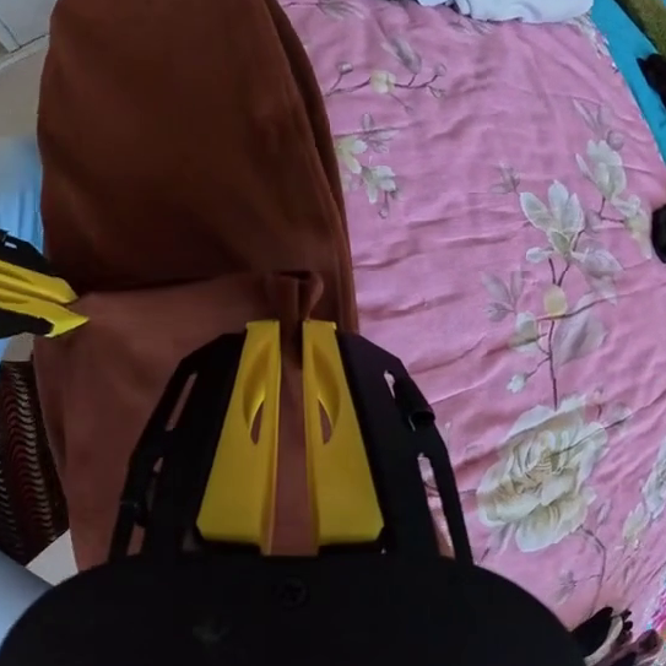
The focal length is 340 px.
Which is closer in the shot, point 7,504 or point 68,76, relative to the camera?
point 68,76

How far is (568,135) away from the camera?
1.300 feet

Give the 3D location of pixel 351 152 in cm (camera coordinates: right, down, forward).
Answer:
(2.3, -19.0, 33.4)

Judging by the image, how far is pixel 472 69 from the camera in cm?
36.8

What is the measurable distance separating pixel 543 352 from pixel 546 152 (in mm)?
270

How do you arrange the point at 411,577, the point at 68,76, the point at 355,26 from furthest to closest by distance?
the point at 355,26 → the point at 68,76 → the point at 411,577

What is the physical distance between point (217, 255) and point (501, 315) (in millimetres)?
319

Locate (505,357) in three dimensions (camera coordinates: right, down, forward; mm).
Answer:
(206, 30, 382)

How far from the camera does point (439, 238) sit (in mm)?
362

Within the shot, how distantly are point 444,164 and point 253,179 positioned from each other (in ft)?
0.719

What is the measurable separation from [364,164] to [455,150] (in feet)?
0.397

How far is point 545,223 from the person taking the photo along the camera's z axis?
38.8cm

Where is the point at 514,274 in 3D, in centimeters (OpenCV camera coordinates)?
(22.0, -6.8, 38.2)

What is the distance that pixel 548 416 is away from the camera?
0.393 metres

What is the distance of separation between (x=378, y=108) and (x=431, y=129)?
67 millimetres

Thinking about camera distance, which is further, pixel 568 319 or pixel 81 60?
pixel 568 319

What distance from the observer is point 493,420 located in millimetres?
377

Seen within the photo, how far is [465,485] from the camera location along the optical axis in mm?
363

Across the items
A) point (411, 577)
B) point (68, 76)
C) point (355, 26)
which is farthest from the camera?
point (355, 26)

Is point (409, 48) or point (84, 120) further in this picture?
point (409, 48)

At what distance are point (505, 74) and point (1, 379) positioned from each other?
3.371ft

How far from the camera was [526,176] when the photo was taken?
1.254 ft

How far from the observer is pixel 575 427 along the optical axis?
39.8cm
